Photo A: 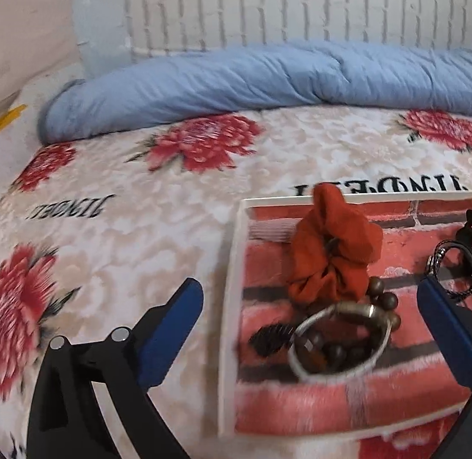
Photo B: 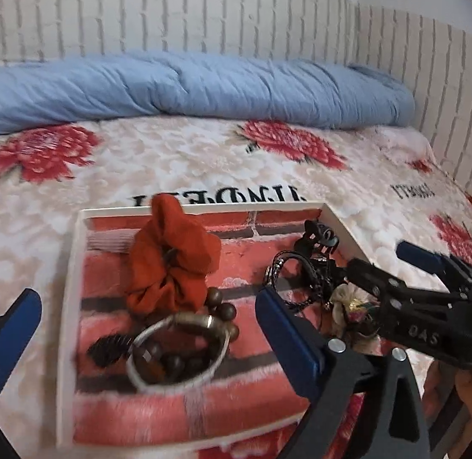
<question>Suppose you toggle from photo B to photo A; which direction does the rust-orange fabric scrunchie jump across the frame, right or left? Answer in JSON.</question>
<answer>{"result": "right"}</answer>
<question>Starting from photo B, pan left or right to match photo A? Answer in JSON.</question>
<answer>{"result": "left"}</answer>
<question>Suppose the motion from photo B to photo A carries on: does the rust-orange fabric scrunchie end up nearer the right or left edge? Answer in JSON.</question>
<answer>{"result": "right"}</answer>
